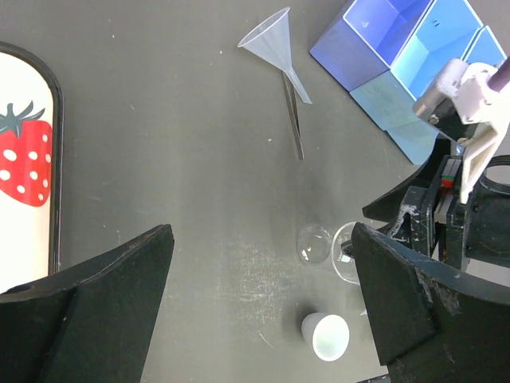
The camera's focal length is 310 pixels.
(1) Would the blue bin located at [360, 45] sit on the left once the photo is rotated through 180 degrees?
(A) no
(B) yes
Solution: B
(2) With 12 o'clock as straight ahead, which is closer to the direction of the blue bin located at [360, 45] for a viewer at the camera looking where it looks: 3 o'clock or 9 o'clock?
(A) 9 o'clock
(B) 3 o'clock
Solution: B
